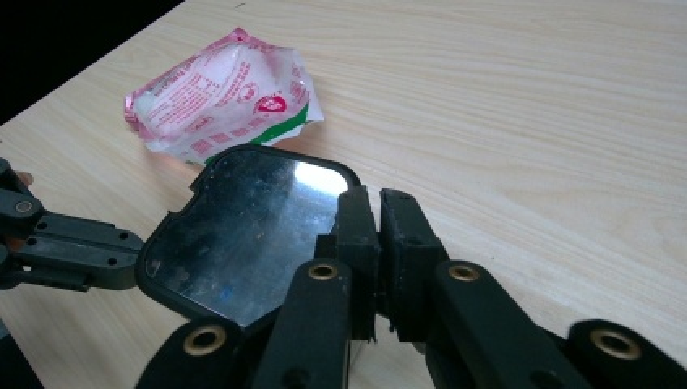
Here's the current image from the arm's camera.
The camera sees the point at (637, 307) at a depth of 167 millimeters.
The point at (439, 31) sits 331 millimeters from the camera.
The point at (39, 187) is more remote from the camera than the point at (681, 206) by 125 millimeters.
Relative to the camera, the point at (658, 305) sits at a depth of 165 millimeters.
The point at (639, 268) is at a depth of 176 millimeters.
